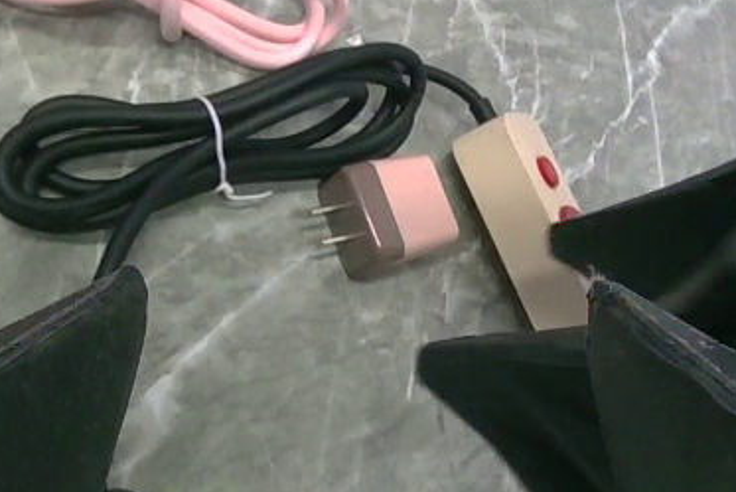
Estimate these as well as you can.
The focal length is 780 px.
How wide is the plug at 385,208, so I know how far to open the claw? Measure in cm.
5.0 centimeters

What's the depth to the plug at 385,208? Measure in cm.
30.0 centimeters

